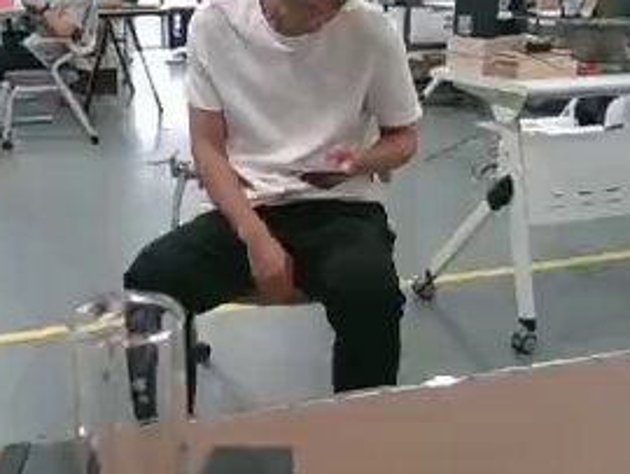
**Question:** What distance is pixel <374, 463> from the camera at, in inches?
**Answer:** 24.7 inches from the camera.

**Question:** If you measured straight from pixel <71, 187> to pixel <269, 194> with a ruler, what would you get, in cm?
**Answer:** Approximately 262.4 centimetres.

